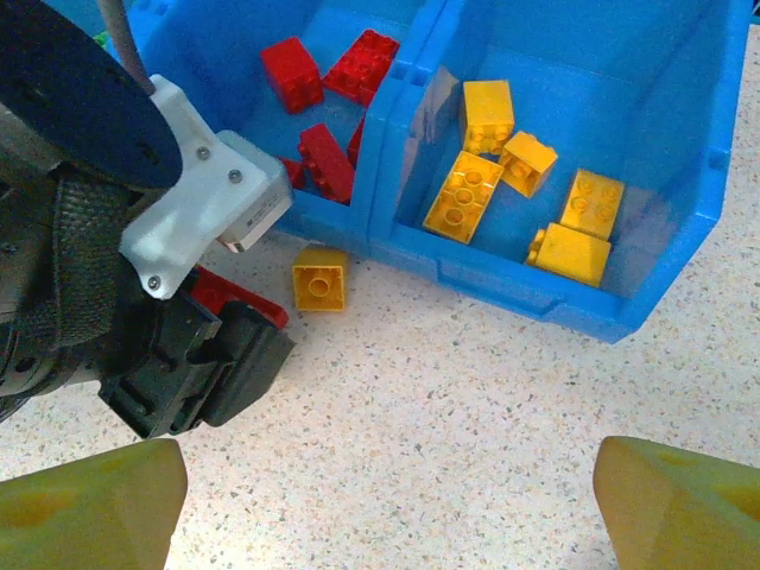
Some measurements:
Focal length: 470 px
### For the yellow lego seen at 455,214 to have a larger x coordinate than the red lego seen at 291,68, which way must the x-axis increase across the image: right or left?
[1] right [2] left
[1] right

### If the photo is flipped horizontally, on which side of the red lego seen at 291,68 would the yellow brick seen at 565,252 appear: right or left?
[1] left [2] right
[1] left

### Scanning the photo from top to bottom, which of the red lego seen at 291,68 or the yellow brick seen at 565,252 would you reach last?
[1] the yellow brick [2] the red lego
[1] the yellow brick

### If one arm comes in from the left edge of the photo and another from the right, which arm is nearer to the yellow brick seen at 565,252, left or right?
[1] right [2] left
[1] right

